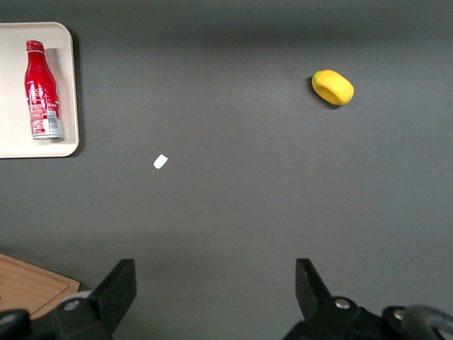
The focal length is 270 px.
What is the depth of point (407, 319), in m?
0.086
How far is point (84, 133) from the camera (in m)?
0.572
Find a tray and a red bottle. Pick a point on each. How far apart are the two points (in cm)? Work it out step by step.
Tray: at (18, 144), depth: about 57.5 cm
Red bottle: at (39, 81), depth: about 52.6 cm
Offset across the image: about 14.4 cm
Depth offset = 57.5 - 52.6 = 4.9 cm
Distance = sqrt(offset across the image^2 + depth offset^2) = sqrt(14.4^2 + 4.9^2) = 15.2 cm
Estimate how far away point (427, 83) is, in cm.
56.1
